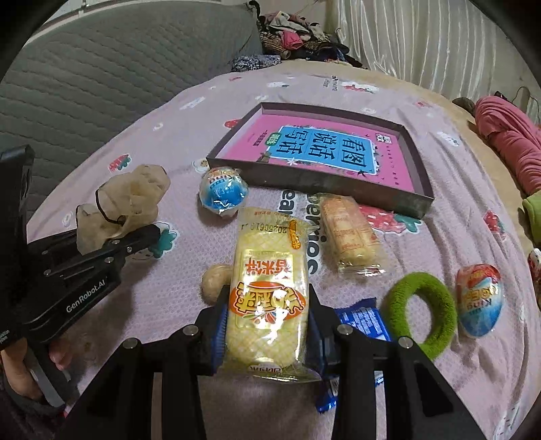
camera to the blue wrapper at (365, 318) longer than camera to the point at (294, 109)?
No.
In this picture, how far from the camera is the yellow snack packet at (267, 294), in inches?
Around 3.8 inches.
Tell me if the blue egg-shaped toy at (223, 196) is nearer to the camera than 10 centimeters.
No.
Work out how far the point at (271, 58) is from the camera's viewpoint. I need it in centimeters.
About 98.8 centimeters from the camera.
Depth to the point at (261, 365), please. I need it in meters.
About 0.078 meters from the camera.
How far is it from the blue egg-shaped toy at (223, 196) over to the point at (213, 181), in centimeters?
That's roughly 2.2 centimeters.
